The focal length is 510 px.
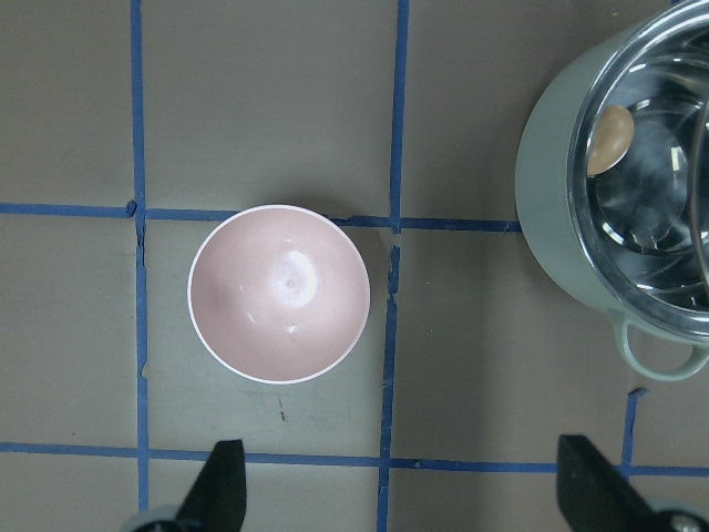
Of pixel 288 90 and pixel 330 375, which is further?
pixel 330 375

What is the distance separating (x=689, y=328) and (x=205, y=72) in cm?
44.7

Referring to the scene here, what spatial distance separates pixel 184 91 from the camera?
1.536 ft

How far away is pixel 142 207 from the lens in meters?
0.48

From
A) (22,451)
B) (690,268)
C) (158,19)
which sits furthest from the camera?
(22,451)

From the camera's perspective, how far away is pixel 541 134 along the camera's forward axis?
0.41 metres

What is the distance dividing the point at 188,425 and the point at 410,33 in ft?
1.40

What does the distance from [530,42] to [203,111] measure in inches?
11.90

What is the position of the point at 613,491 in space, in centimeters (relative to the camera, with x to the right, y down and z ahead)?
(5.7, 5.0, 11.5)

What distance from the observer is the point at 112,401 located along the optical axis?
0.50 meters

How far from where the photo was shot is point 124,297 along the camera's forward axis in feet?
1.61

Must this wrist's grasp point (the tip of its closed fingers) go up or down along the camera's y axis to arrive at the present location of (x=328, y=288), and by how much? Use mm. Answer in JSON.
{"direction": "up", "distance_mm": 38}

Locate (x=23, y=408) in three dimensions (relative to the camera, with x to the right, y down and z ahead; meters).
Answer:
(-0.329, 0.138, 0.504)

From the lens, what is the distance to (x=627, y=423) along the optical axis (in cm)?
50.4

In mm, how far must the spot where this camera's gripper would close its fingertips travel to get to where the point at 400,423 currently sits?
359

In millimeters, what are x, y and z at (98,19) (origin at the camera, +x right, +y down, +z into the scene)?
(-234, -224, 461)

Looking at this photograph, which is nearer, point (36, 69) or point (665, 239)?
point (665, 239)

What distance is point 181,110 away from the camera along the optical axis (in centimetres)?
47.0

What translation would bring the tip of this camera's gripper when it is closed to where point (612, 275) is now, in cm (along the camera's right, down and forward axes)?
(16.4, -5.2, 19.5)

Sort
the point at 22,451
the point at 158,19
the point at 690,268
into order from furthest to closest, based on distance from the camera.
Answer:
the point at 22,451 > the point at 158,19 > the point at 690,268

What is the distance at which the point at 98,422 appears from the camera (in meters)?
0.51

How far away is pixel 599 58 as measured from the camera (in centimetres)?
35.9

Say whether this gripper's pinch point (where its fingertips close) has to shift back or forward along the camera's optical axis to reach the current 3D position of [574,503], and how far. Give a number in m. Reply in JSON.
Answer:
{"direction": "back", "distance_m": 0.025}

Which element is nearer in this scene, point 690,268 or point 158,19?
point 690,268

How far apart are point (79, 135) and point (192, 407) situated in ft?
0.91

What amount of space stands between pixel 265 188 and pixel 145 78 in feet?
0.48

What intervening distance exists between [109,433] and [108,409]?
2.5cm
